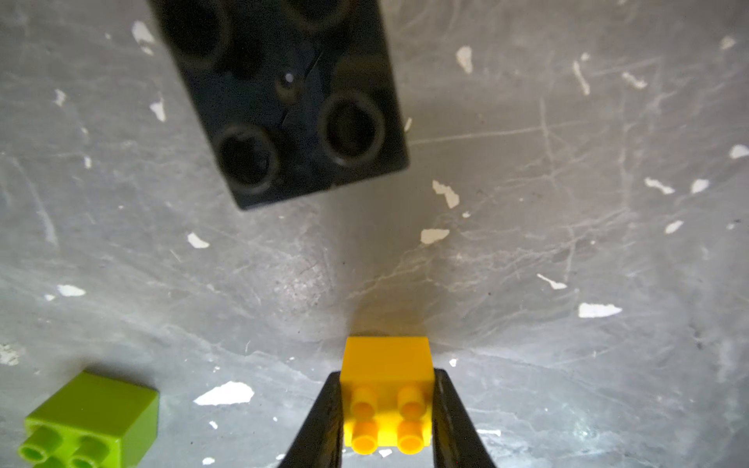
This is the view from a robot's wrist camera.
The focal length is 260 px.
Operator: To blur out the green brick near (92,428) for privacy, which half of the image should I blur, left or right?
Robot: left
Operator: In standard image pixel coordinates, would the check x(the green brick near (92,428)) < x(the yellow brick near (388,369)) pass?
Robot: yes
